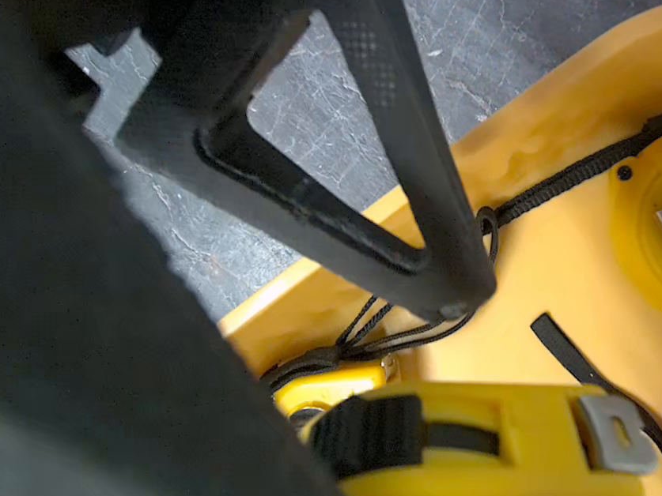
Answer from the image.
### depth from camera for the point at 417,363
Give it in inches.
Its depth is about 8.4 in.

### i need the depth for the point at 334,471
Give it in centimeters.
7.8 cm or so.

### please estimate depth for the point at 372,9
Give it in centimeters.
Its depth is about 8.3 cm.

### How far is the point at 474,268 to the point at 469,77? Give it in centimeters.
~12.9 cm

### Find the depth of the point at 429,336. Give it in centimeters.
Maybe 20.8 cm.

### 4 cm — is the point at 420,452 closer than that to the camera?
No.

